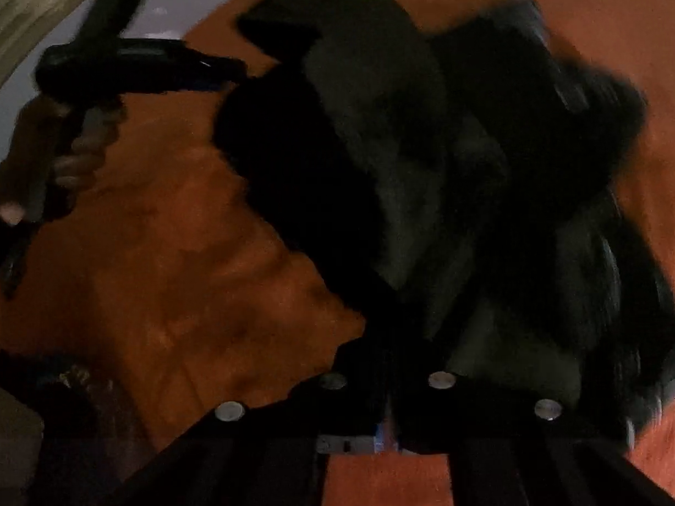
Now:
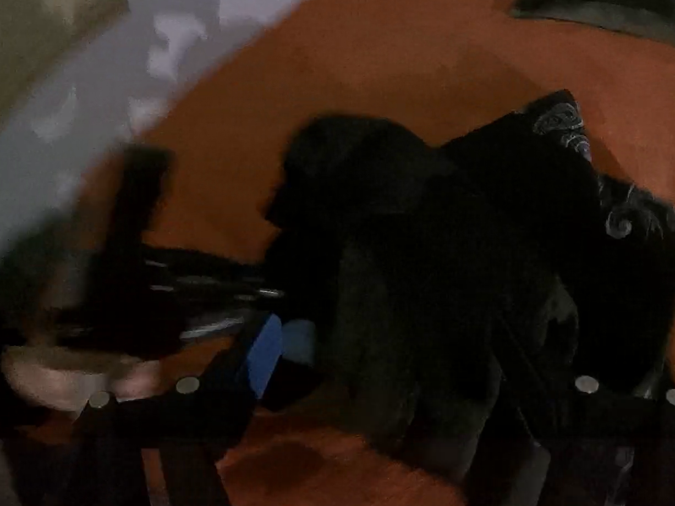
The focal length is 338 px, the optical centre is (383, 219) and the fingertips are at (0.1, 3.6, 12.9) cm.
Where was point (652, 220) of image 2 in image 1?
[607, 88]
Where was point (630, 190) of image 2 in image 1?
[587, 70]
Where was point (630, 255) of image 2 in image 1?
[584, 120]
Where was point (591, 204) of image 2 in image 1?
[540, 77]
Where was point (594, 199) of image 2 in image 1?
[549, 75]
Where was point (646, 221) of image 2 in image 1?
[600, 90]
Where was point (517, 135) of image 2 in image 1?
[479, 28]
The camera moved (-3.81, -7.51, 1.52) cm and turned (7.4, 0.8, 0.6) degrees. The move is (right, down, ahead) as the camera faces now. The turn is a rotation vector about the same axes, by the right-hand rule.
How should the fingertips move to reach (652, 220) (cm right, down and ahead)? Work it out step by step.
In image 1: (607, 88)
Lens distortion: too large to triangulate
Depth ≈ 22.2 cm
Right of the camera ≈ 23.2 cm
Down from the camera ≈ 0.1 cm
Offset = (right, down, depth) − fingertips = (23.2, 0.1, 22.2) − (0.1, 3.6, 12.9) = (23.1, -3.5, 9.3) cm
Would closing now pinch that exact spot? no
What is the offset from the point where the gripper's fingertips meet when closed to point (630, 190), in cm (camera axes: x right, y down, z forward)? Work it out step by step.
In image 1: (587, 70)
Lens distortion: too large to triangulate
Depth ≈ 24.9 cm
Right of the camera ≈ 22.7 cm
Down from the camera ≈ -2.7 cm
Offset = (right, down, depth) − fingertips = (22.7, -2.7, 24.9) − (0.1, 3.6, 12.9) = (22.6, -6.3, 12.0) cm
Would closing now pinch that exact spot? no
